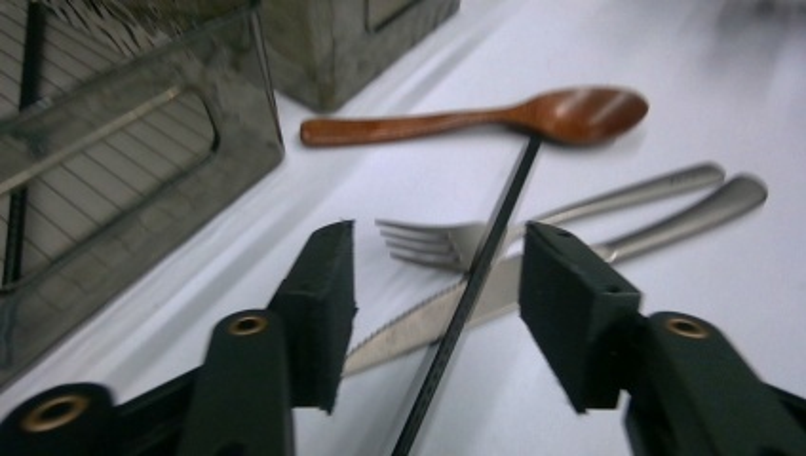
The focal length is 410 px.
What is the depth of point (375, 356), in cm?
15.3
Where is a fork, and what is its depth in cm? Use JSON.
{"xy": [434, 246], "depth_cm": 17.7}
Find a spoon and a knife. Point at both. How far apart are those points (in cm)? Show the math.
Spoon: pixel (578, 116), depth ≈ 21.5 cm
Knife: pixel (415, 329), depth ≈ 16.0 cm
Gap in the image plane ≈ 13.1 cm
Depth gap = 21.5 - 16.0 = 5.5 cm
Distance = √(gap in the image plane² + depth gap²) = √(13.1² + 5.5²) = 14.2 cm
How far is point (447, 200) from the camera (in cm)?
19.9
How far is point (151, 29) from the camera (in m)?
0.201
